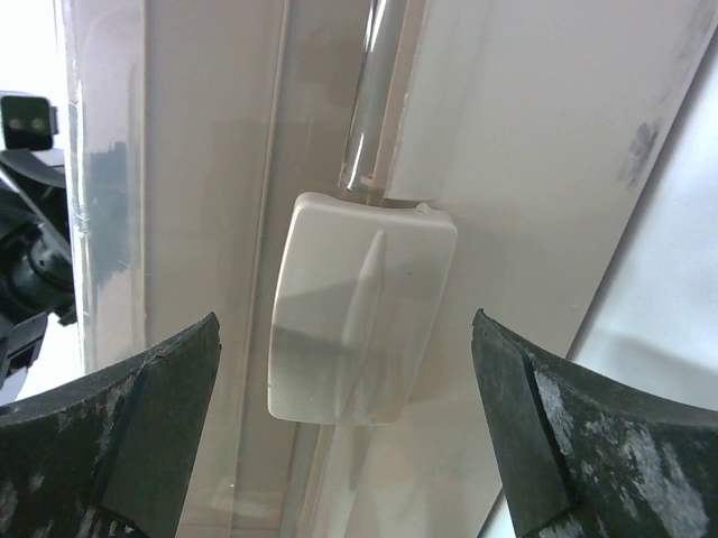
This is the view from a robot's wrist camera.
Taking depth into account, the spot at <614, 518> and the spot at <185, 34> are 6 inches apart.
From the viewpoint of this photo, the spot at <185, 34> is 5 inches away.
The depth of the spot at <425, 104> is 5 inches.
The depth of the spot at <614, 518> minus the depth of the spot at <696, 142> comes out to -3 inches.
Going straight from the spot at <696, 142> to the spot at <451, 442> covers 6 inches.
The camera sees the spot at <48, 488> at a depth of 3 inches.
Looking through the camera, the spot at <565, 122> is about 6 inches away.
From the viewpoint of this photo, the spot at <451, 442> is 8 inches away.
